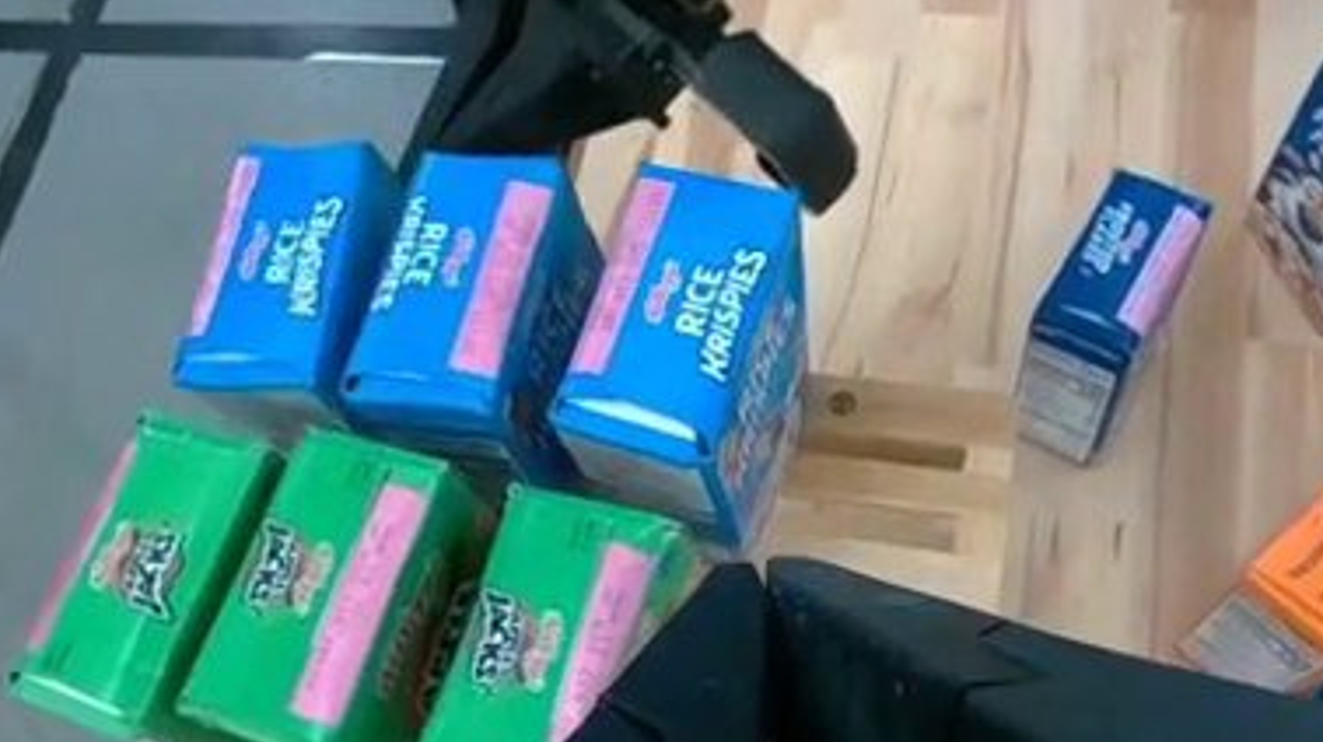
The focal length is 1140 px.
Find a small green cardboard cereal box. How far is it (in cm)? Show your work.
Position in the image: (155, 558)
Edge pixels: (129, 740), (172, 420)
Size in pixels = √((172 − 129)² + (740 − 420)²) = 323 px
Real size ≈ 7.5 cm
Depth = focal length × real size ÷ size in pixels = 1140 × 7.5 ÷ 323 = 26.5 cm
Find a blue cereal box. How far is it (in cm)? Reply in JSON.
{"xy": [684, 386], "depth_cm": 25.5}
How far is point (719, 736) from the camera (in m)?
0.068
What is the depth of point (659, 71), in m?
0.319
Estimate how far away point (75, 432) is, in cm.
169.8
